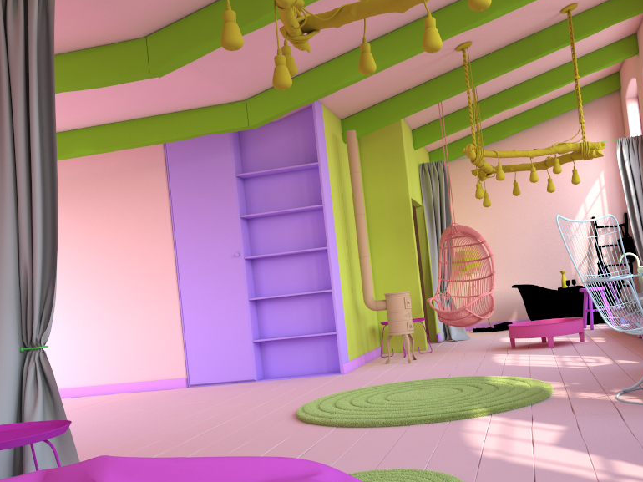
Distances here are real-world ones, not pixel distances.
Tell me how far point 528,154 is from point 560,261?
16.2 ft

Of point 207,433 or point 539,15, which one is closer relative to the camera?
point 207,433

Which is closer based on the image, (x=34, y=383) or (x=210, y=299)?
(x=34, y=383)

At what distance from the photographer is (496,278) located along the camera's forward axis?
1293cm

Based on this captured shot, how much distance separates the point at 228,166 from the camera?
8472 mm

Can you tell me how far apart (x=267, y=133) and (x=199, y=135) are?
3.46 feet

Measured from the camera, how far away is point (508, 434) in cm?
397

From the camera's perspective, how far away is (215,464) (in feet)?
6.25

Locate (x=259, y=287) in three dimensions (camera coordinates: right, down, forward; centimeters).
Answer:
(-72, 54, 858)

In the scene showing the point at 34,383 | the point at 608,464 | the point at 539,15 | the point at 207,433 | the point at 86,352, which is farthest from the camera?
the point at 86,352

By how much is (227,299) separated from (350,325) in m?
1.45

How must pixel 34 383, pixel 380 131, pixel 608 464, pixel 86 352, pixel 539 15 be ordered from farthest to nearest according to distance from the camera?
pixel 380 131 > pixel 86 352 > pixel 539 15 > pixel 34 383 > pixel 608 464

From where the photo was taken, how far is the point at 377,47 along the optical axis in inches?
286

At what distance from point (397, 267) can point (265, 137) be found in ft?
8.99

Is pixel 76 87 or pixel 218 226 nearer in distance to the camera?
pixel 76 87

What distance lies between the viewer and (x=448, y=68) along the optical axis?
8961mm

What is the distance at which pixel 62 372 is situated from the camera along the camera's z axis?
29.4 ft

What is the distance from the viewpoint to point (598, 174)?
12.6 metres

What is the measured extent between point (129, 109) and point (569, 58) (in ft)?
20.8

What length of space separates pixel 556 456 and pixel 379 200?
23.2 ft

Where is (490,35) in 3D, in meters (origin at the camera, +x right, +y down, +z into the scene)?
(1.91, -2.32, 8.36)

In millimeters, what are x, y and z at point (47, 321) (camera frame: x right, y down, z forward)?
(-1404, 413, 3857)

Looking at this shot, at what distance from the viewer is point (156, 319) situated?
8652 millimetres
